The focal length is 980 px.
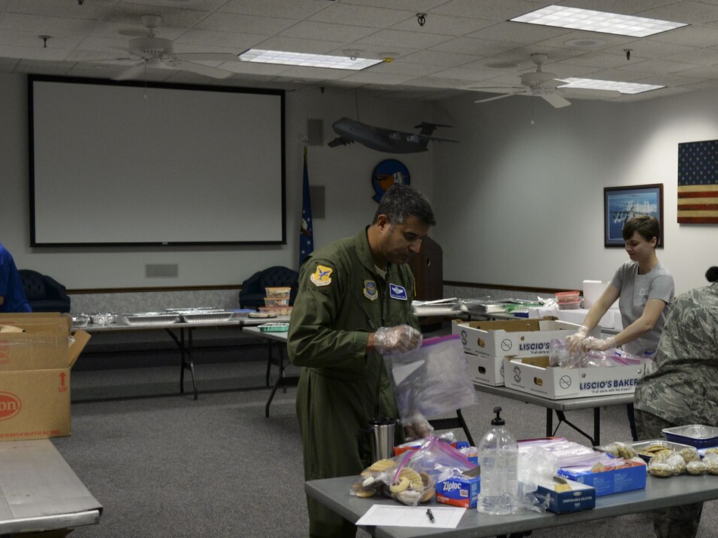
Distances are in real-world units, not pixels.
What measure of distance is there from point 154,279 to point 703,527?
8.70m

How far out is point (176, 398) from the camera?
9.02 metres

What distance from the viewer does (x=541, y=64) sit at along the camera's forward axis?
835cm

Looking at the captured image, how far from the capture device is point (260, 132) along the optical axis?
12.5m

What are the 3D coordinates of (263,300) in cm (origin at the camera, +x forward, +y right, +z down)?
(1222, -113, 38)

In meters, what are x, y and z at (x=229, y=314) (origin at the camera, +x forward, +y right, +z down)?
(9.71, -1.22, 0.44)

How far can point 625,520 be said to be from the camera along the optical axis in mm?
4730

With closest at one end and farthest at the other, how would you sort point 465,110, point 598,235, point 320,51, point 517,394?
point 517,394, point 320,51, point 598,235, point 465,110

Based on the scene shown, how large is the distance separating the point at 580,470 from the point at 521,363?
75.2 inches

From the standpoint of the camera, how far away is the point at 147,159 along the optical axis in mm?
12017

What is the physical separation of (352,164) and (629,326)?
8.41 meters

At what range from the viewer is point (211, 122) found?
12282 millimetres

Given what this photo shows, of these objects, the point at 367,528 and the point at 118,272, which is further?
the point at 118,272

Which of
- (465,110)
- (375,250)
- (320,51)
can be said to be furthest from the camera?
(465,110)

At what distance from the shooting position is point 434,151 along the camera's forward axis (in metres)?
13.9

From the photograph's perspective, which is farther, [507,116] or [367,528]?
[507,116]

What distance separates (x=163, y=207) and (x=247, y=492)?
705 cm

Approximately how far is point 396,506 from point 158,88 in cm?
1010

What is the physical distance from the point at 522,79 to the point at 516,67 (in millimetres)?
468

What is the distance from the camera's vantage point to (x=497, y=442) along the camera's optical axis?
268cm

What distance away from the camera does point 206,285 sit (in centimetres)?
1239

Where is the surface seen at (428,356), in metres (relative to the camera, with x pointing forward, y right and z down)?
(3.15, 0.23, 0.28)

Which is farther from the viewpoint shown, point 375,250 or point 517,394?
point 517,394
